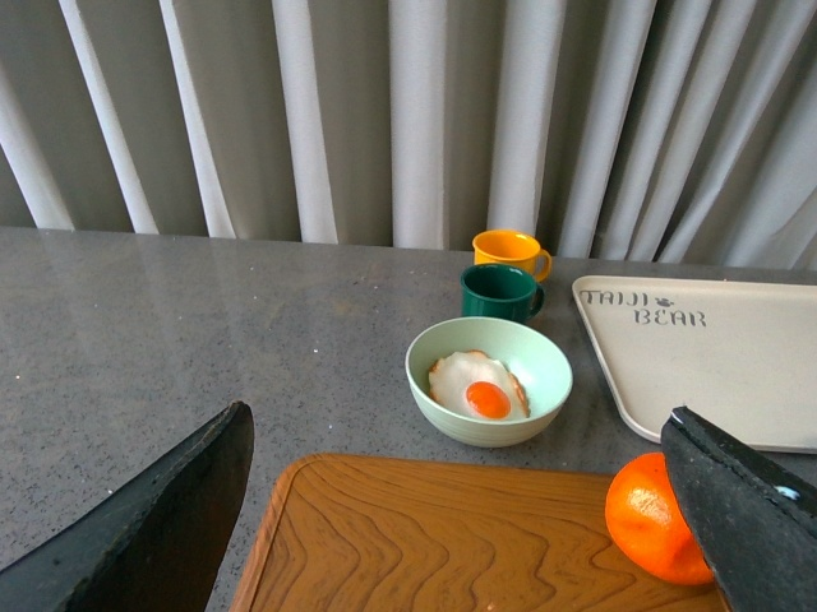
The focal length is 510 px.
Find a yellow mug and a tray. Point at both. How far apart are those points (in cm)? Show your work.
Yellow mug: pixel (512, 247), depth ≈ 61.0 cm
Tray: pixel (724, 349), depth ≈ 51.7 cm
Difference in the image plane ≈ 23.0 cm
Depth difference = 61.0 − 51.7 = 9.3 cm
Total distance = √(difference in the image plane² + depth difference²) = √(23.0² + 9.3²) = 24.8 cm
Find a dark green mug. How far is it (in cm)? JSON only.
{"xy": [498, 279], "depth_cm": 52.6}
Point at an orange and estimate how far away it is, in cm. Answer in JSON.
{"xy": [647, 528], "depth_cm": 28.2}
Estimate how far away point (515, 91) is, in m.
0.579
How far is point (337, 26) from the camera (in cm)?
56.6
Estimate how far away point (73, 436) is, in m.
0.409
